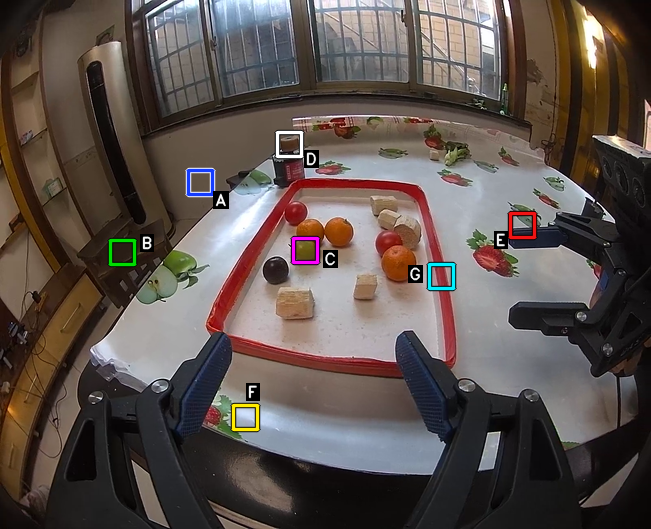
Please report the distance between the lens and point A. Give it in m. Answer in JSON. {"result_m": 1.743}
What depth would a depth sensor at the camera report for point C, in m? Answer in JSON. {"result_m": 0.279}
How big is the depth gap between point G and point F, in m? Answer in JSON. {"result_m": 0.061}
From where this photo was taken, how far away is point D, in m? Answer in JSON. {"result_m": 0.414}
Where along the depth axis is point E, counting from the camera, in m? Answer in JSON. {"result_m": 0.313}
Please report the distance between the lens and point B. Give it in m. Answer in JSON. {"result_m": 0.958}
